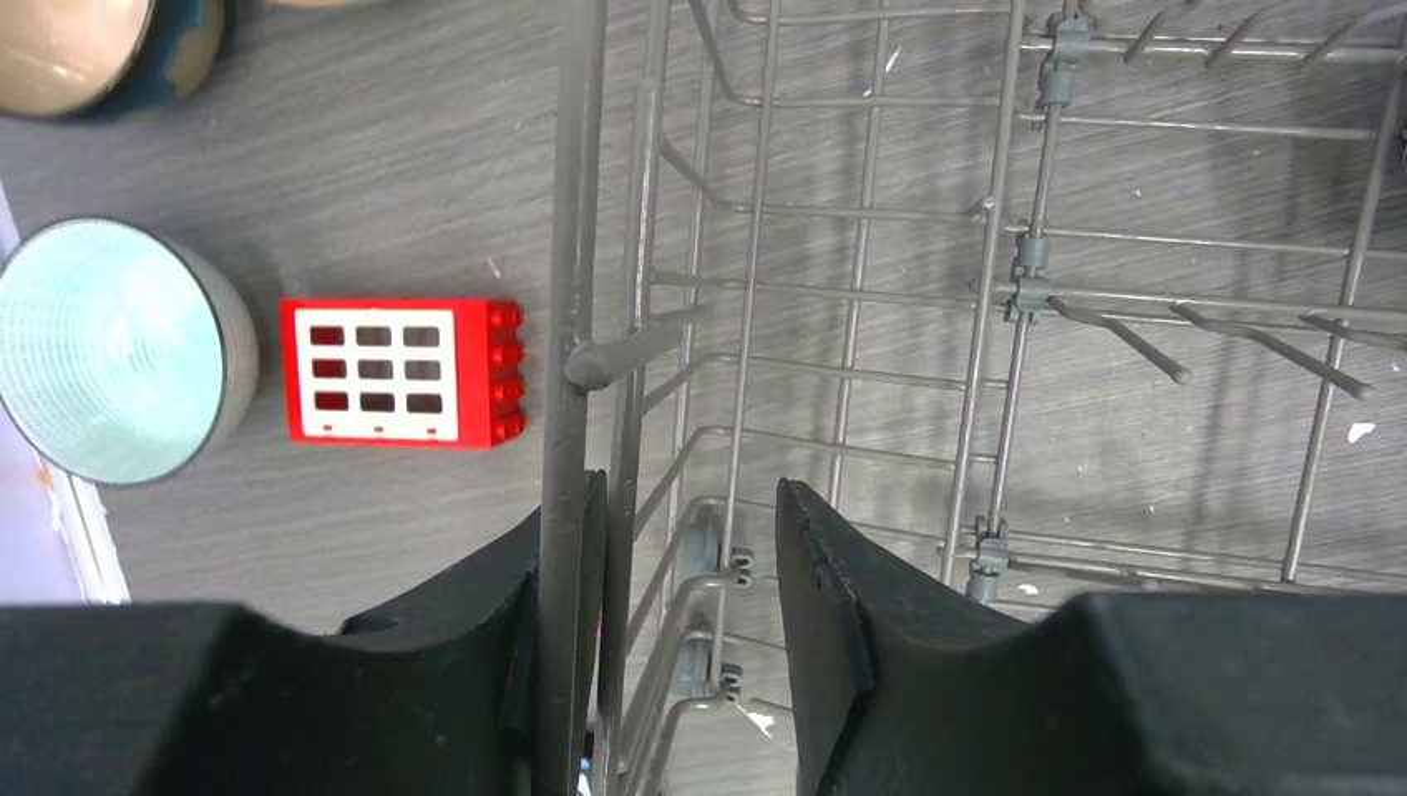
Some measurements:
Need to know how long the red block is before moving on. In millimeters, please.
101
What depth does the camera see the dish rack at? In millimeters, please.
284
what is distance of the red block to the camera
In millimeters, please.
304
